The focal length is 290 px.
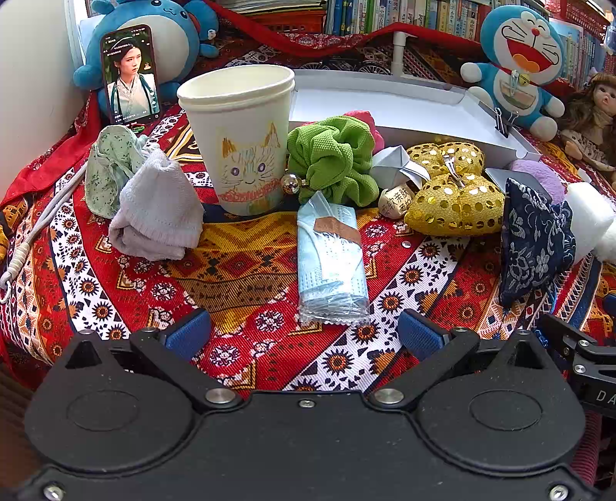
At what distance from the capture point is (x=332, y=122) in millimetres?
207

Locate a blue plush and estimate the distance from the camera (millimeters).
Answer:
[161, 34], 315 millimeters

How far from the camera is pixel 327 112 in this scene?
0.339 m

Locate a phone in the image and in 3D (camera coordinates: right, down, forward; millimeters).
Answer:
(130, 75), at (-249, -237, 300)

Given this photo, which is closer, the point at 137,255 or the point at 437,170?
the point at 137,255

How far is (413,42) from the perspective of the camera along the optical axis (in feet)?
1.486

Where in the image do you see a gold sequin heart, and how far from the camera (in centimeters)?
(450,192), 17.7 centimeters

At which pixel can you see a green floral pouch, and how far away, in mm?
[109, 165], 176 mm

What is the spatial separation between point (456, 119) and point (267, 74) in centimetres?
31.3

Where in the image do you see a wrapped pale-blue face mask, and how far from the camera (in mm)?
(332, 262), 162 mm

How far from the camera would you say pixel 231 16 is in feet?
1.229

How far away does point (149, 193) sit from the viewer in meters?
0.146

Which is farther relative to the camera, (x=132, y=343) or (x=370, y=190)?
(x=370, y=190)

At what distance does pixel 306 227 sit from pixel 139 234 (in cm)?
10.6

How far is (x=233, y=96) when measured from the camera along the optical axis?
0.136 m

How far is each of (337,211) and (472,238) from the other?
0.350ft

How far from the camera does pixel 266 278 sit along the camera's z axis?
167mm

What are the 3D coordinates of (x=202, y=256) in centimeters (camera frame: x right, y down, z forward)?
(-6.7, 0.8, 17.7)

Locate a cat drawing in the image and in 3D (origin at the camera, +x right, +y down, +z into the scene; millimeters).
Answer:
(249, 168), at (-36, -48, 179)

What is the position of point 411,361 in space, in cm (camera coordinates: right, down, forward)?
(5.5, 6.1, 13.3)

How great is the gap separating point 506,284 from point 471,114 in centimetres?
35.0

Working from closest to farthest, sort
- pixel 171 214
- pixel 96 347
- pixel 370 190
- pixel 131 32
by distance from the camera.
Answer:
1. pixel 96 347
2. pixel 171 214
3. pixel 370 190
4. pixel 131 32

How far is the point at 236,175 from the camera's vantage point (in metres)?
0.181
